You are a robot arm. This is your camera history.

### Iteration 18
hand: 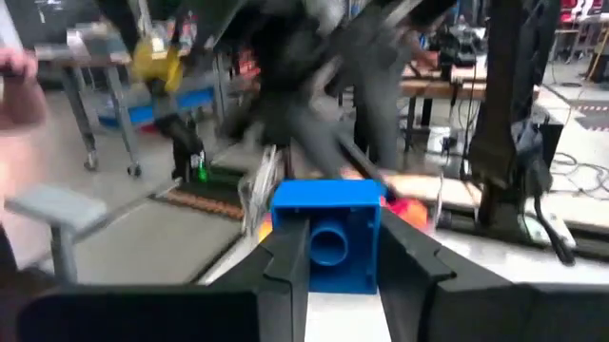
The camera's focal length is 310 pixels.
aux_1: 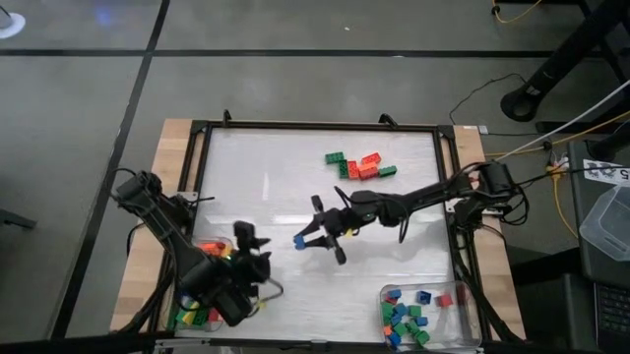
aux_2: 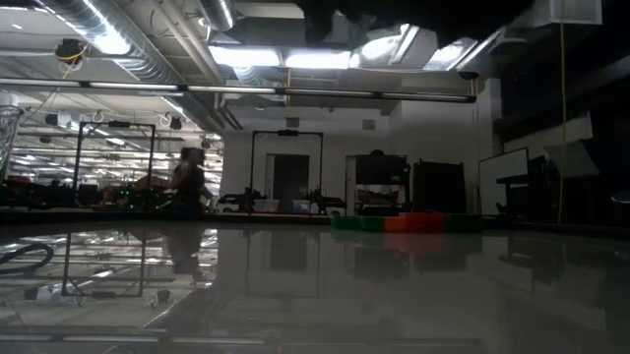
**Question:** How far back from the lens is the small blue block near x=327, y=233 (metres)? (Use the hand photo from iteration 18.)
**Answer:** approximately 0.10 meters


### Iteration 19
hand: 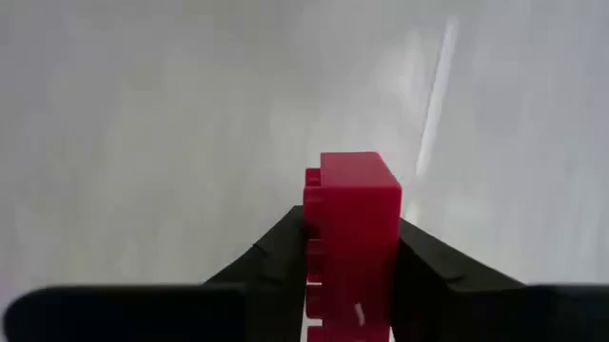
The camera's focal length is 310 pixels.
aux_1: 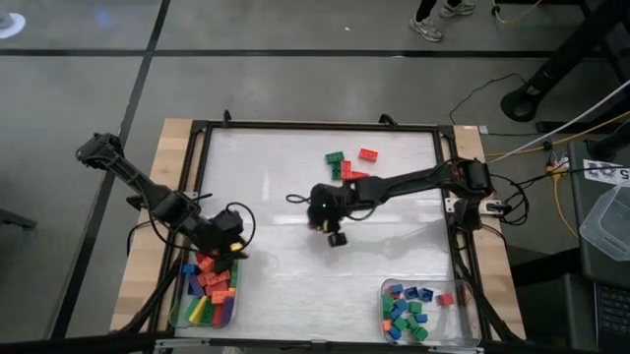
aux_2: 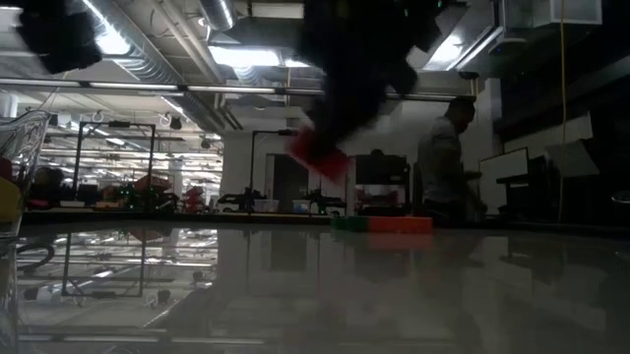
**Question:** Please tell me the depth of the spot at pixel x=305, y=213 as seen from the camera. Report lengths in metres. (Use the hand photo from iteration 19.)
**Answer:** approximately 0.08 meters

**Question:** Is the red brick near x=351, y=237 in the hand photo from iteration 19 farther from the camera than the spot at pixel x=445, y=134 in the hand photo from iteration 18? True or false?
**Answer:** false

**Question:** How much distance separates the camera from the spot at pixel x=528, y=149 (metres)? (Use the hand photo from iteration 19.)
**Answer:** approximately 0.19 meters

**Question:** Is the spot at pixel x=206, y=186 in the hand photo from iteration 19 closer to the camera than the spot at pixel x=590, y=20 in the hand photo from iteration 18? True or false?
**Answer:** true

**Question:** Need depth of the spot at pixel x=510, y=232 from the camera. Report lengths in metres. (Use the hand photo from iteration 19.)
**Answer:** approximately 0.18 meters

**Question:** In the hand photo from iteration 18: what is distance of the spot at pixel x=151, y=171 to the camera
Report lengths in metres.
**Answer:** approximately 2.52 meters

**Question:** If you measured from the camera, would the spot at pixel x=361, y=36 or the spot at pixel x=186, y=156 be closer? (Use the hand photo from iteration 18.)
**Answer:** the spot at pixel x=361, y=36

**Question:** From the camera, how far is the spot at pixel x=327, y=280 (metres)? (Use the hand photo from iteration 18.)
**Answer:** approximately 0.10 meters

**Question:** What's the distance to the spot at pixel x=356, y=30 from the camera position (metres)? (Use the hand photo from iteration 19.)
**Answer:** approximately 0.21 meters

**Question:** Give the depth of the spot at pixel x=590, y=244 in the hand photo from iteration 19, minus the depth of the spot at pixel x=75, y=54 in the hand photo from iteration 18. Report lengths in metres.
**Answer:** -2.03 meters

